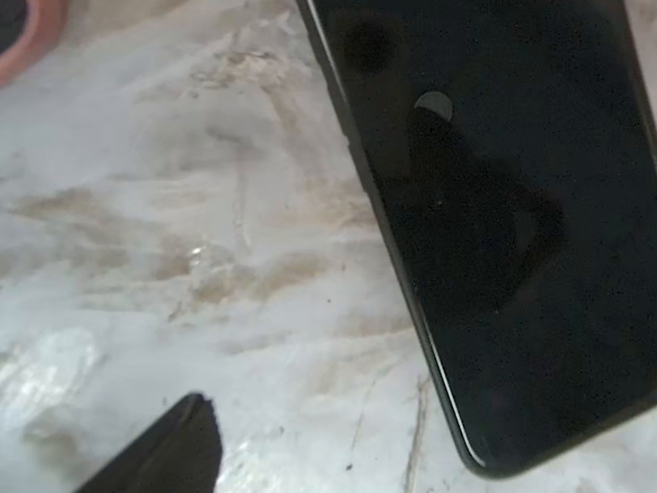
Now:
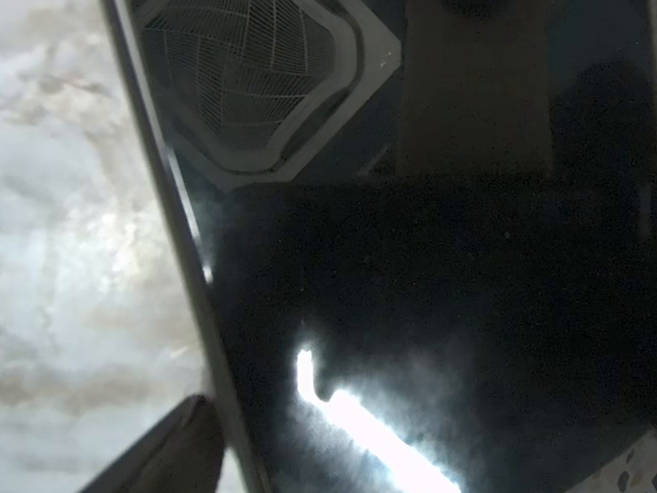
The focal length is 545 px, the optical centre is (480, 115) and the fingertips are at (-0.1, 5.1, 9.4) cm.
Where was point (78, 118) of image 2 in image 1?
[256, 78]
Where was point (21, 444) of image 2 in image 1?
[224, 334]
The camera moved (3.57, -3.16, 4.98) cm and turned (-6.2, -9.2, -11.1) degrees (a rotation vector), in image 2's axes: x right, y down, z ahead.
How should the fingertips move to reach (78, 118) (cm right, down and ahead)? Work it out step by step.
Match in image 1: (256, 78)
Lens distortion: small
Corrected for the turn = (256, 78) rotated by (6.2, 9.2, 11.1) degrees = (366, -11)
Parallax in x = 366 − 78 = 288 px
Pixels from centre = 366 − 480 = -114 px
Depth = (focal length × move right − pixels from centre × move ahead) ÷ parallax = (545 × 3.57 − (-114) × 4.98) ÷ 288 = (1945.65 − (-567.72)) ÷ 288 = 2513.37 ÷ 288 = 8.7 cm
Right of the camera = (x − centre x) × depth ÷ focal length = (78 − 480) × 8.7 ÷ 545 = -6.4 cm
Down from the camera = (y − centre y) × depth ÷ focal length = (118 − 115) × 8.7 ÷ 545 = 0.0 cm
From the fingertips = (right, down, depth) − fingertips = (-6.4, 0.0, 8.7) − (-0.1, 5.1, 9.4) = (-6.3, -5.1, -0.7) cm
Between the fingers? no
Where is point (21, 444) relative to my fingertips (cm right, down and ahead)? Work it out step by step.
Match in image 1: (224, 334)
Lens distortion: small
Corrected for the turn = (224, 334) rotated by (6.2, 9.2, 11.1) degrees = (302, 217)
Parallax in x = 302 − 21 = 281 px
Pixels from centre = 302 − 480 = -178 px
Depth = (focal length × move right − pixels from centre × move ahead) ÷ parallax = (545 × 3.57 − (-178) × 4.98) ÷ 281 = (1945.65 − (-886.44)) ÷ 281 = 2832.09 ÷ 281 = 10.1 cm
Right of the camera ≈ -8.5 cm
Down from the camera ≈ 5.7 cm
From the fingertips = (right, down, depth) − fingertips = (-8.5, 5.7, 10.1) − (-0.1, 5.1, 9.4) = (-8.4, 0.6, 0.7) cm
Between the fingers? no
